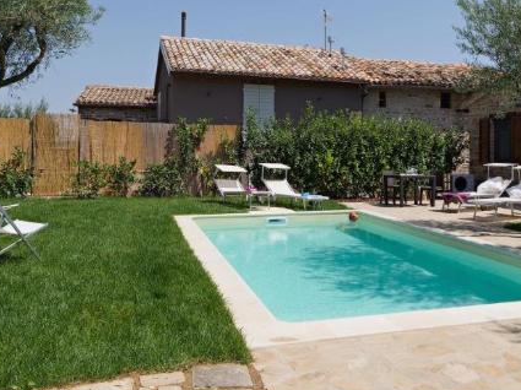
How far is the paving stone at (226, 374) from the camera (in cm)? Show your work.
Edge pixels: (191, 377), (251, 375)
Actual size ~ 35.9 cm
Apparent size = sqrt((251 - 191)**2 + (377 - 375)**2) = 60 px
Focal length ~ 540 px
Depth = focal length * actual size / apparent size = 540 * 35.9 / 60 = 323.1 cm
